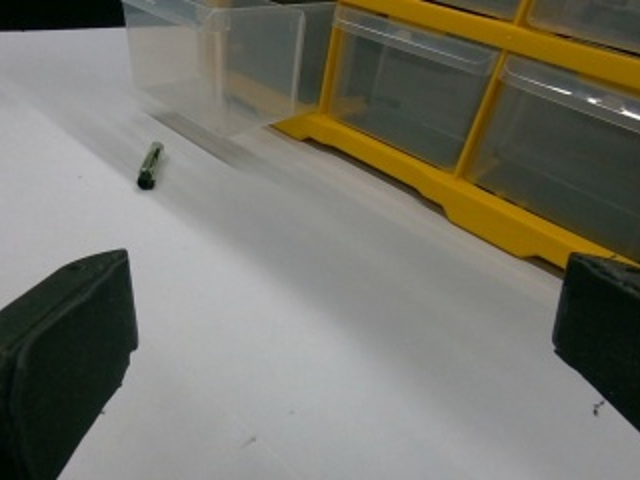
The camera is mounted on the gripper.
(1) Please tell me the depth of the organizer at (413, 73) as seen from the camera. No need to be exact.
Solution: 28 cm
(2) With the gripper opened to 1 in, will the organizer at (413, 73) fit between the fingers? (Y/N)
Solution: N
